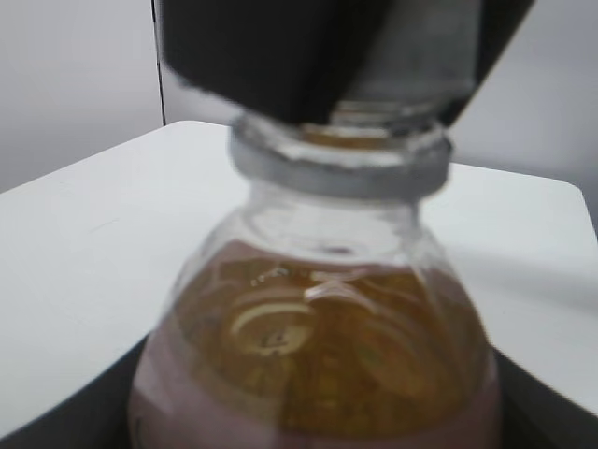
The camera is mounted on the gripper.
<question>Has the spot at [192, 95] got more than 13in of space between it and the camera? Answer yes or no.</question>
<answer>yes</answer>
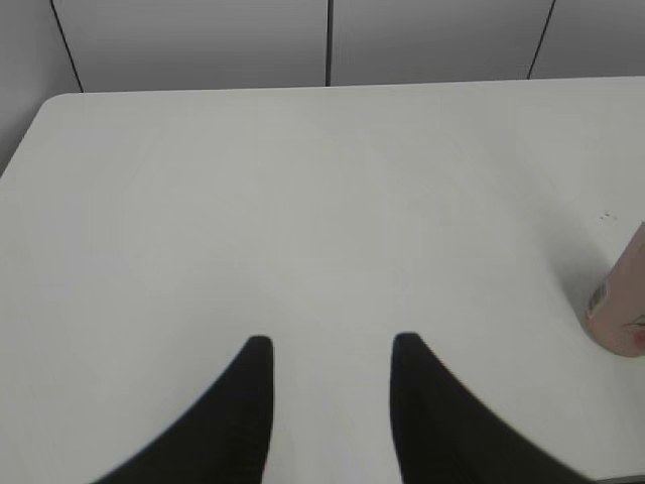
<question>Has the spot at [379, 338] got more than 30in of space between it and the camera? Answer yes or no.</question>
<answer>no</answer>
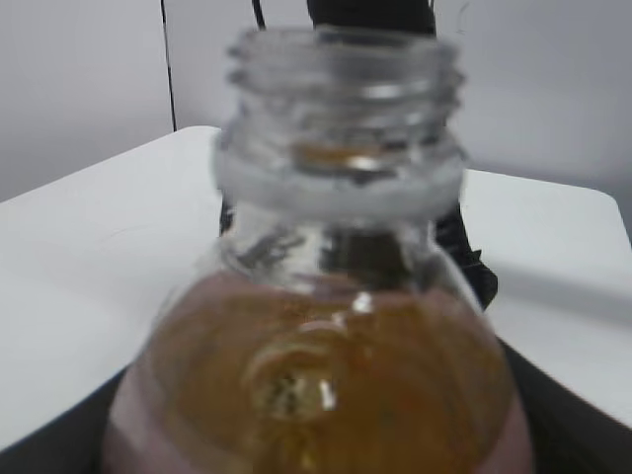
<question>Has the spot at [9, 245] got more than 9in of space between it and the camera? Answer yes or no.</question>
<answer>yes</answer>
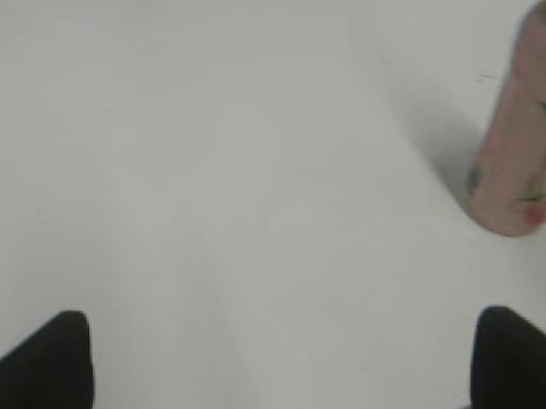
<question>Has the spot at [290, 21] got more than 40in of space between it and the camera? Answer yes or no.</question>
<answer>no</answer>
